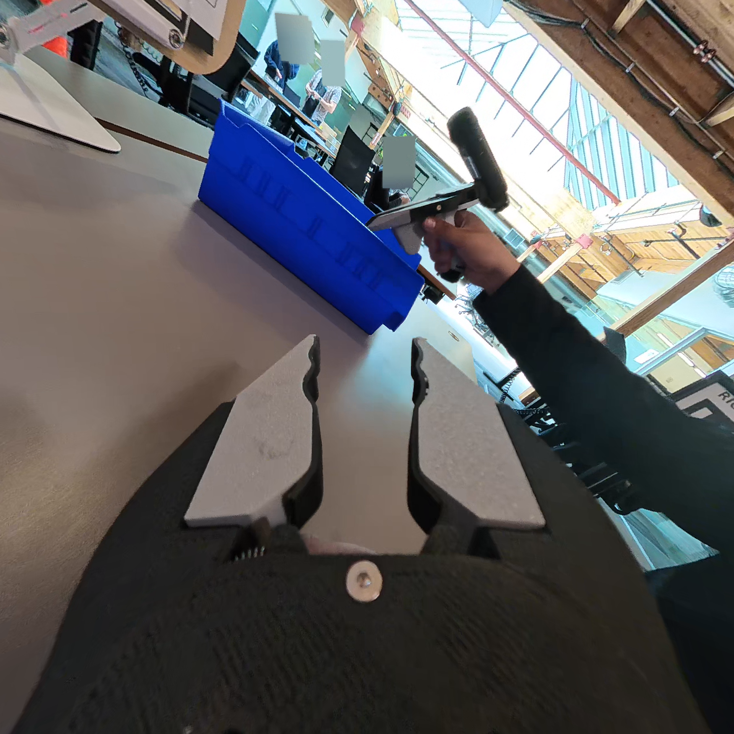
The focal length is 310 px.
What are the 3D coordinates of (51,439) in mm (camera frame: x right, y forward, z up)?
(-123, 120, -28)

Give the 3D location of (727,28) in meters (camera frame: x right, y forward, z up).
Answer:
(2.972, 2.537, 2.789)

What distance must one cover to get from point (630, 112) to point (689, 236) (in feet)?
7.369

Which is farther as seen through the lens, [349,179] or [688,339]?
[688,339]

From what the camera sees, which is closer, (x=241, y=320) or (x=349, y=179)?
(x=241, y=320)

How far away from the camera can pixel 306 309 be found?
0.343 meters

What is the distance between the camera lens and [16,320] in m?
0.143

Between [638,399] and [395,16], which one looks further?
[395,16]

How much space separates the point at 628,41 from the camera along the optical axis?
2.987 metres

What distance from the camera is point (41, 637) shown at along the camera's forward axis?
0.288ft

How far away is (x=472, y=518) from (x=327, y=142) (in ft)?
18.729

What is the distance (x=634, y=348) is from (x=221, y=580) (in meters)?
6.075

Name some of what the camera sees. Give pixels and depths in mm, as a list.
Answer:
- grey table [99,297]: 180 mm
- bin [302,234]: 347 mm

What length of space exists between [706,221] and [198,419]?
5467mm

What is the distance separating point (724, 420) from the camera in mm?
805

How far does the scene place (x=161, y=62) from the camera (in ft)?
7.154

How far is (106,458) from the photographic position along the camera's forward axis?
12.8 centimetres

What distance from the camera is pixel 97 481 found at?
0.396 feet
